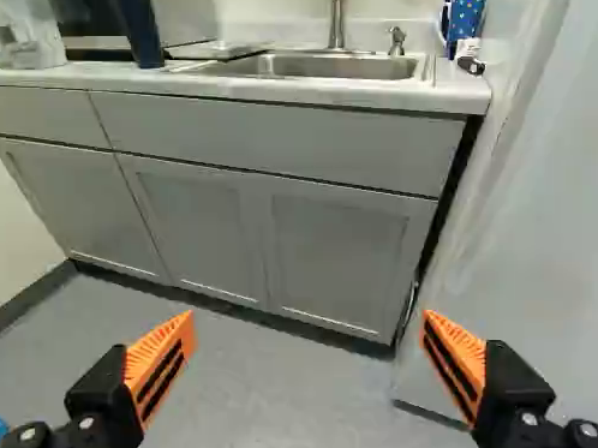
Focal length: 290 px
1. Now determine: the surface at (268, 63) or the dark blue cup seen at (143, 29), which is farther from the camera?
The surface at (268, 63)
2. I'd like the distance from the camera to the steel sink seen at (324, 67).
~100.5 cm
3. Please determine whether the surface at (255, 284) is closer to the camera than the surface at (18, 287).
Yes
